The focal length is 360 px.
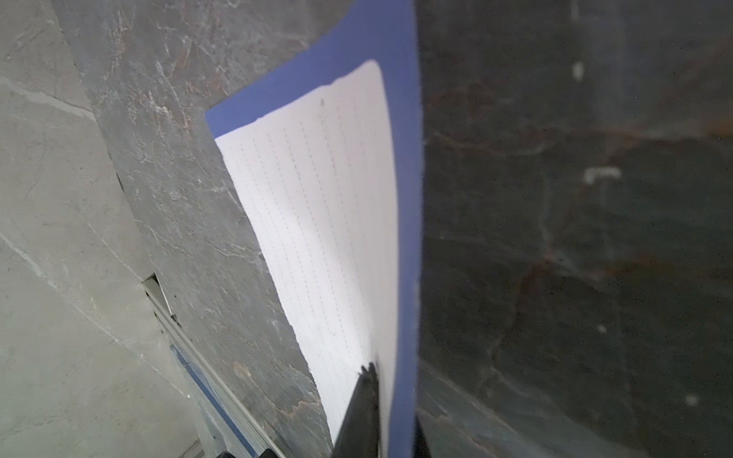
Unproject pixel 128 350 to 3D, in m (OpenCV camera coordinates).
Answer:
(-0.258, 0.121, 0.421)

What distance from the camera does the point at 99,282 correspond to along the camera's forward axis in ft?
1.205

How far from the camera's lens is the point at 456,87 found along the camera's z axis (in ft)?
0.196

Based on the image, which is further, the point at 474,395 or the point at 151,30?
the point at 151,30

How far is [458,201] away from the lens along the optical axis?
0.231 ft

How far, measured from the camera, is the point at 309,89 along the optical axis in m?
0.086

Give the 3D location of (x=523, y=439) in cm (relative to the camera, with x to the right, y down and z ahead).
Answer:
(3.6, 4.5, 8.8)

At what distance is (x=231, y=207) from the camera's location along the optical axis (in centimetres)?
15.0

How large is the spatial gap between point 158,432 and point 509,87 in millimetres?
589

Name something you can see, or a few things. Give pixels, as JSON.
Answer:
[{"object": "blue envelope", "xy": [383, 24]}]

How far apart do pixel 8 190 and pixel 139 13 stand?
0.248 metres

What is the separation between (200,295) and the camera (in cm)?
24.8

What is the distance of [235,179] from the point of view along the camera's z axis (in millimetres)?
137

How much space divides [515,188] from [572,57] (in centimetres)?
2.1

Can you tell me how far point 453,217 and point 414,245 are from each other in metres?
0.014

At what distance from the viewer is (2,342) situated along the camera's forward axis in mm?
334

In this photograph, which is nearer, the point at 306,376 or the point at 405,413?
the point at 405,413

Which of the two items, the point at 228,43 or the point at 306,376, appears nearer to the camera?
the point at 228,43
